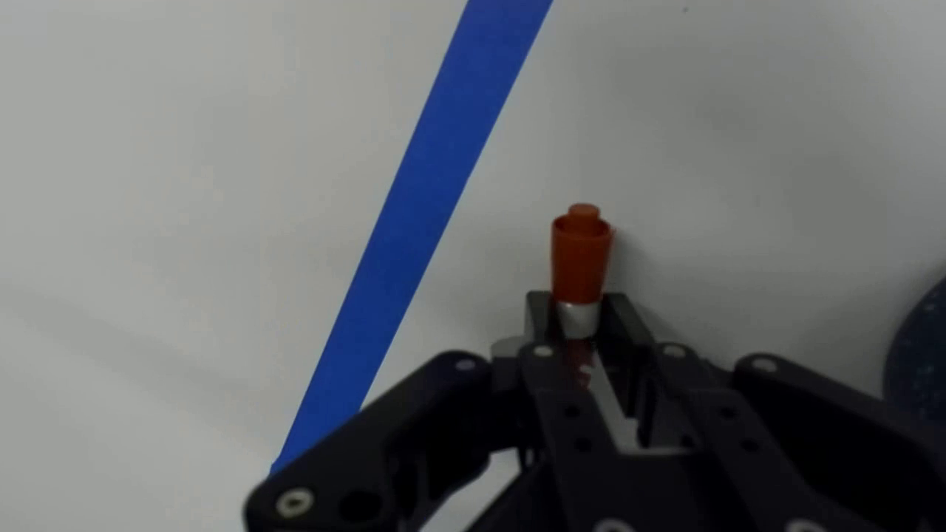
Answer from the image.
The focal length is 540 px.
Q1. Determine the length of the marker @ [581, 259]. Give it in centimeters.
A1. Estimated 4.0 centimeters.

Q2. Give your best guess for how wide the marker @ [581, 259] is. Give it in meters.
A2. Something like 0.015 meters.

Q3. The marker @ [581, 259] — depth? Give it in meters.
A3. About 0.146 meters.

